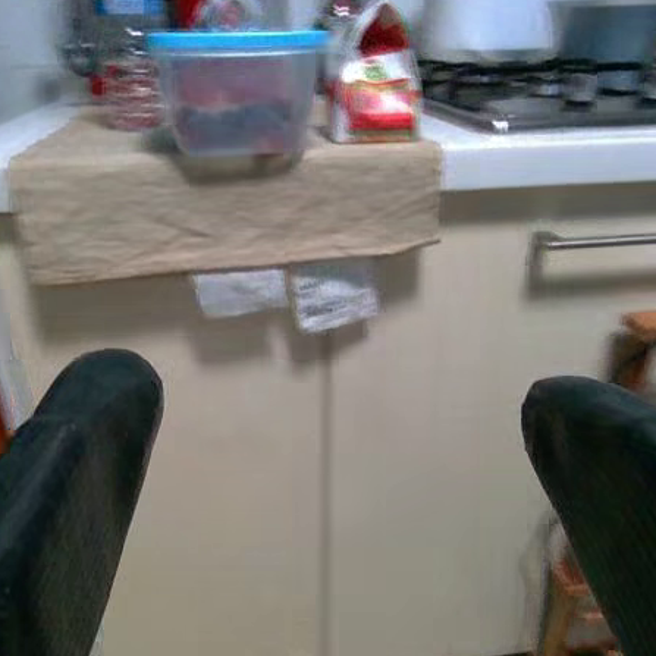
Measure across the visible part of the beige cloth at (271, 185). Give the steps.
Physical span ≈ 34.3 cm
Endpoints: (12, 208), (439, 171)
Span in pixels = √((439 - 12)² + (208 - 171)²) = 429 px
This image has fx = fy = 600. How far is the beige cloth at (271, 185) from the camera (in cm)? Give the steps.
Distance from the camera = focal length · physical span / span in pixels = 600 · 34.3 / 429 = 48.0 cm
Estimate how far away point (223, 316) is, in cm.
52.4
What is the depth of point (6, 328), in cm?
53.1
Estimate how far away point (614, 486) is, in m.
0.080
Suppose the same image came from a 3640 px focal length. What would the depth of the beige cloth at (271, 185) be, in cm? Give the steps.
Distance from the camera = focal length · physical span / span in pixels = 3640 · 34.3 / 429 = 291.0 cm
